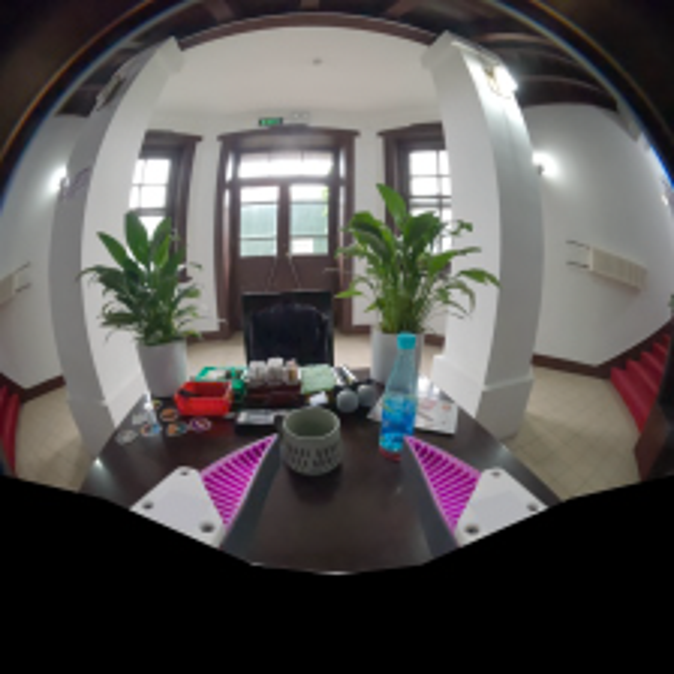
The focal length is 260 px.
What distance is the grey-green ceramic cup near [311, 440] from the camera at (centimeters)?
roughly 38.2 centimeters

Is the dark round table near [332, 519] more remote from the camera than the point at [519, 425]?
no

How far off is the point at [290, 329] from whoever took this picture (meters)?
roughly 1.253 meters

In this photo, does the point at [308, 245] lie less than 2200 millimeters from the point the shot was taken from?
no

